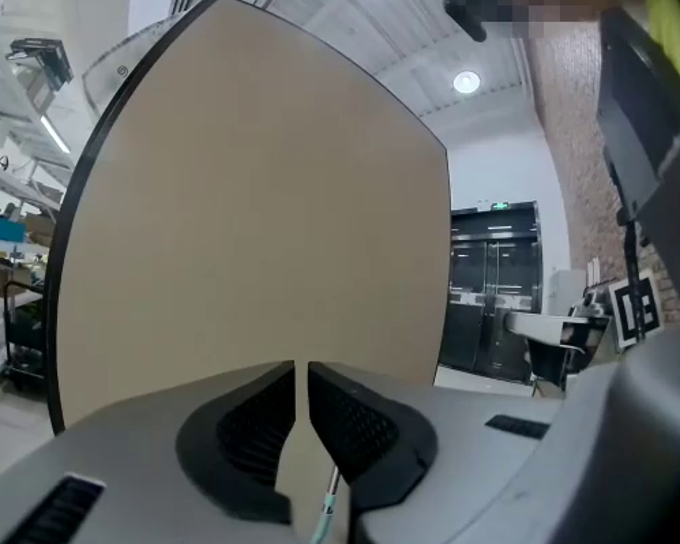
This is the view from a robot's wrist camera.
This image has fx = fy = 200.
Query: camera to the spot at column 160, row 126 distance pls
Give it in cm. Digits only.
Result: 17.3
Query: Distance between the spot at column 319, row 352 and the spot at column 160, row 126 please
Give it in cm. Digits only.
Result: 43.1
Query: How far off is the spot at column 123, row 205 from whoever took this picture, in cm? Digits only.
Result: 15.8
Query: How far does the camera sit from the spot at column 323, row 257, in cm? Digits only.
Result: 34.8
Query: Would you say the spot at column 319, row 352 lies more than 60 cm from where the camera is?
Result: No.
